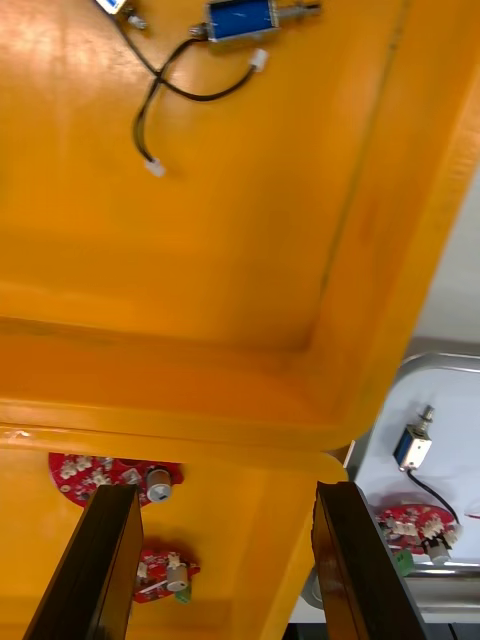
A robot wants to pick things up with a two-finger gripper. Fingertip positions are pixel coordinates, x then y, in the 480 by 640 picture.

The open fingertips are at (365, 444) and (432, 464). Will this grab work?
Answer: Yes

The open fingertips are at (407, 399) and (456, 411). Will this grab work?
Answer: No

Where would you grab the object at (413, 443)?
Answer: [[390, 431], [433, 439]]

